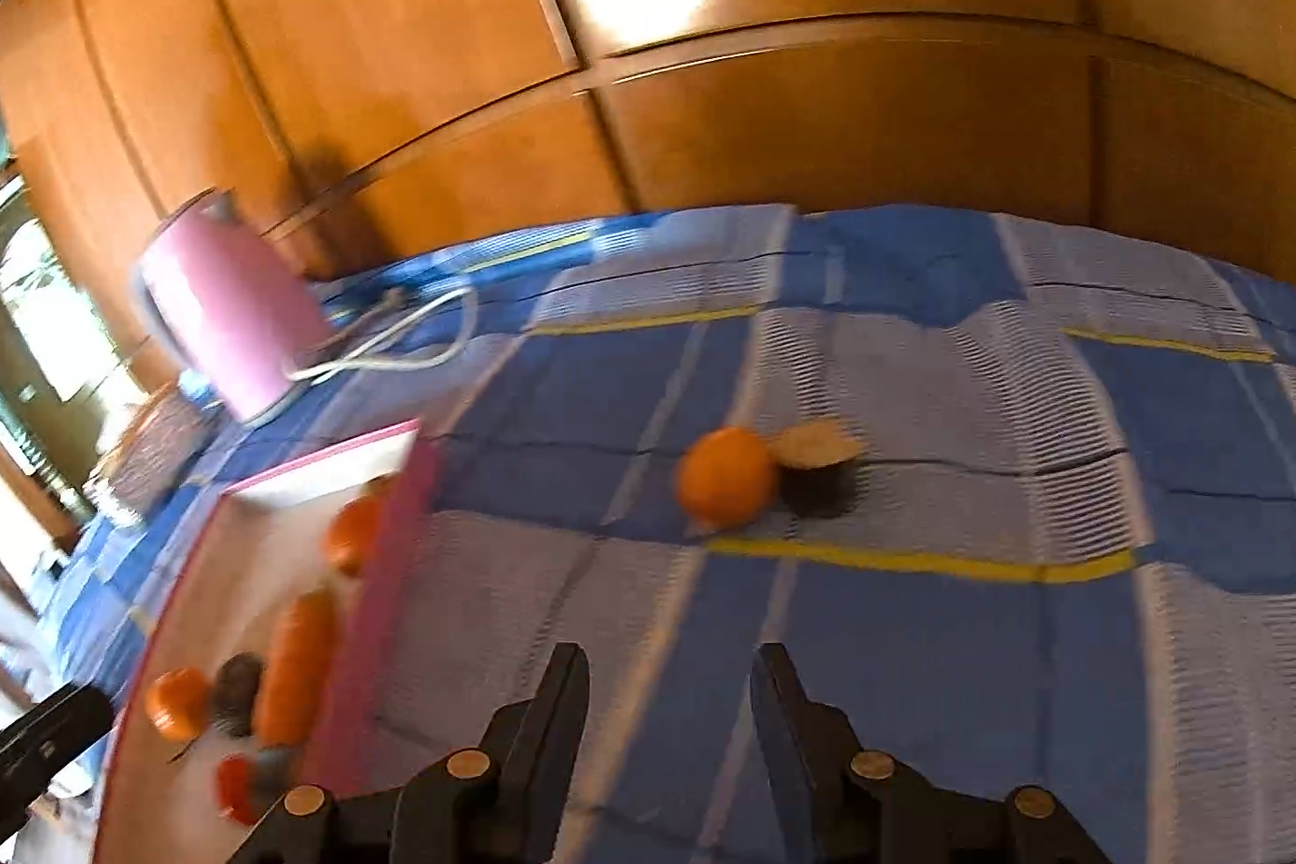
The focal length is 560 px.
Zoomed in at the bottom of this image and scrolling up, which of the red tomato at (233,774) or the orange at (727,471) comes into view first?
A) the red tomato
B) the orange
A) the red tomato
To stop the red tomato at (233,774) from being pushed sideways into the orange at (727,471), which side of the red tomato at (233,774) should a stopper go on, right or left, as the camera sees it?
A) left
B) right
B) right
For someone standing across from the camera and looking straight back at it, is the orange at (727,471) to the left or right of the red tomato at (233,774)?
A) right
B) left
B) left
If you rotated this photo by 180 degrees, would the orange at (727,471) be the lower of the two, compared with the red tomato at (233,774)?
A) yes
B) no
A) yes
